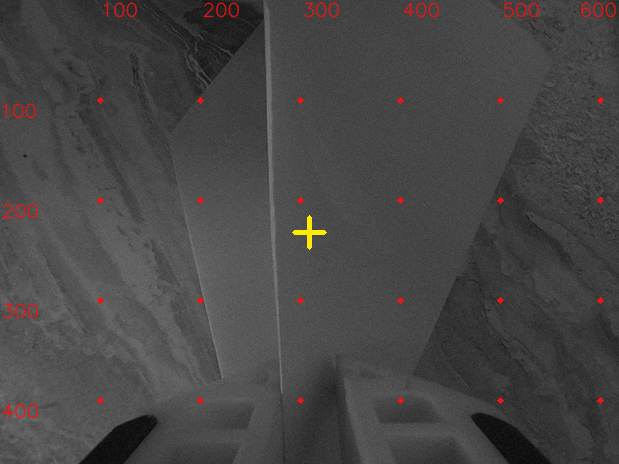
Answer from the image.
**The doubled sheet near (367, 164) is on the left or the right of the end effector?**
Right.

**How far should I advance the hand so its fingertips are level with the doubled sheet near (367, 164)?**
About 4.6 cm.

